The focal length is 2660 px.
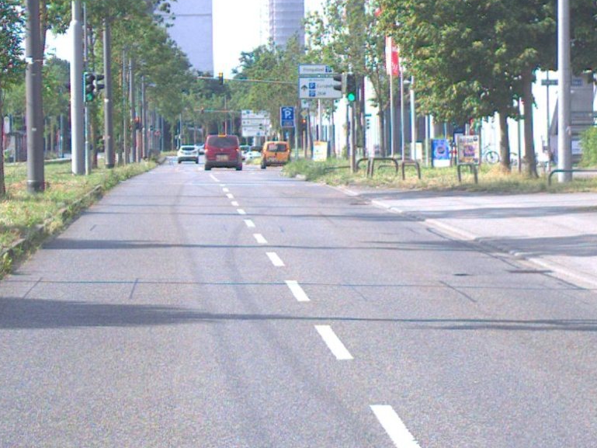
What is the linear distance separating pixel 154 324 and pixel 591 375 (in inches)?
185

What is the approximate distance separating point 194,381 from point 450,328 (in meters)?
4.82

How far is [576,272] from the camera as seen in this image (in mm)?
29092

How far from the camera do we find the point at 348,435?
43.4ft

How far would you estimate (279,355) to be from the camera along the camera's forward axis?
58.5 ft

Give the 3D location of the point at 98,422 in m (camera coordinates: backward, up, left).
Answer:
(-13.76, -1.02, 1.03)

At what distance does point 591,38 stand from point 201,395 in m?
48.4

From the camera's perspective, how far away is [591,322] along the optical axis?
21.5 metres

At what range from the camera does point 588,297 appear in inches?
981

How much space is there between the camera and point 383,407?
1467 centimetres

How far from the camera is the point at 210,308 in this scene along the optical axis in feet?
73.5

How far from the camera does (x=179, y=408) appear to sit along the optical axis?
14441mm

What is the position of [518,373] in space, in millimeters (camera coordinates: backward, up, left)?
(-16864, -939, -1388)

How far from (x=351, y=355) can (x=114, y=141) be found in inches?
2340

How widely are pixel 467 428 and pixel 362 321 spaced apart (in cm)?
733

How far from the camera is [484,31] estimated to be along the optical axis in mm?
64193

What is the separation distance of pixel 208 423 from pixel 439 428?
119 cm

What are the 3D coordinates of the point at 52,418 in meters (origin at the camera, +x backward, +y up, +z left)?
(-13.79, -1.01, 1.28)

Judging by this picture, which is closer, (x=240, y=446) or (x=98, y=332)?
(x=240, y=446)
